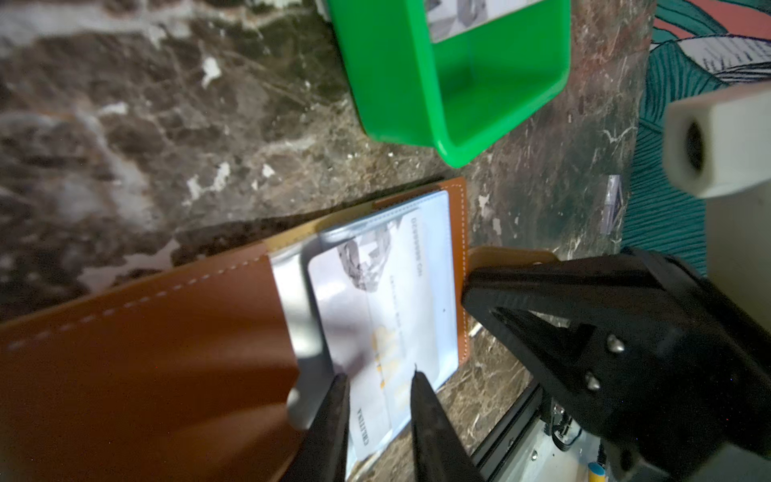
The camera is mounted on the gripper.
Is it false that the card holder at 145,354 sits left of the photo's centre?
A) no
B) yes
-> A
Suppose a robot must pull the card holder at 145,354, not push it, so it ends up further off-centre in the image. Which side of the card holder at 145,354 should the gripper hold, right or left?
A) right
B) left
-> B
